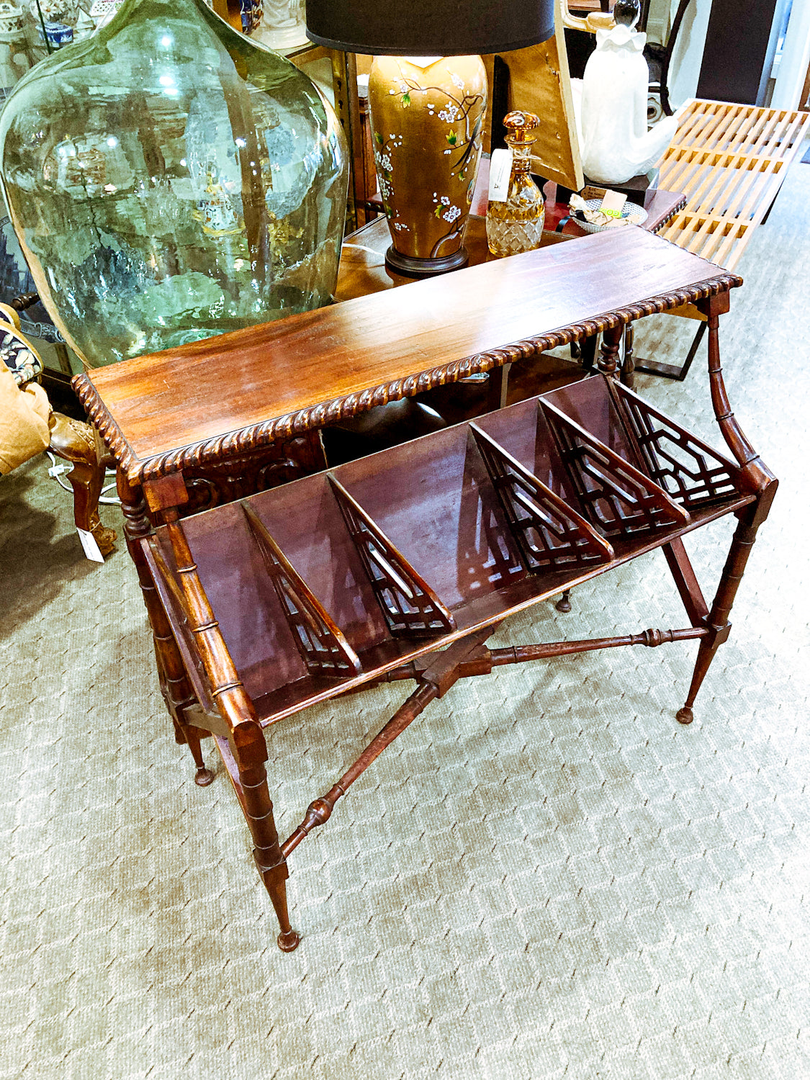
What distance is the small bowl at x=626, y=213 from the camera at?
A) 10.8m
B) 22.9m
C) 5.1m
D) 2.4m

D)

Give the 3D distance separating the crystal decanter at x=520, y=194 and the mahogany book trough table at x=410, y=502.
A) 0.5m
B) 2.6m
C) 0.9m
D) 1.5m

A)

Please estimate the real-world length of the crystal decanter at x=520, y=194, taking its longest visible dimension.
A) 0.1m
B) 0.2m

B)

